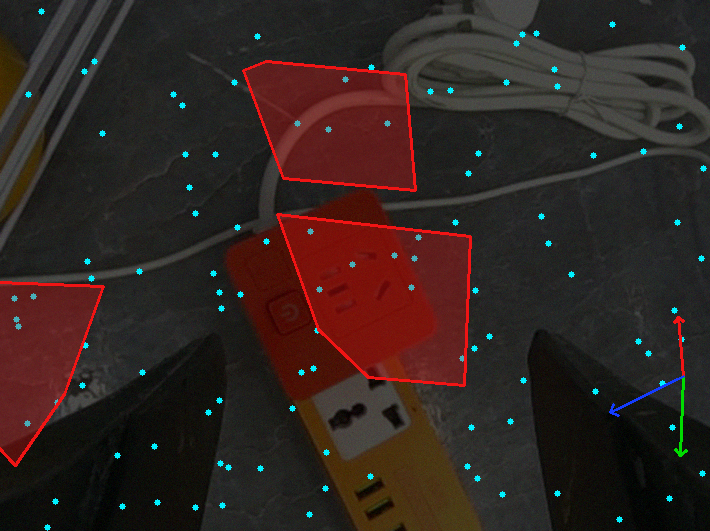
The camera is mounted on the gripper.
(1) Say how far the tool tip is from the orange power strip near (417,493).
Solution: ~18.2 centimetres
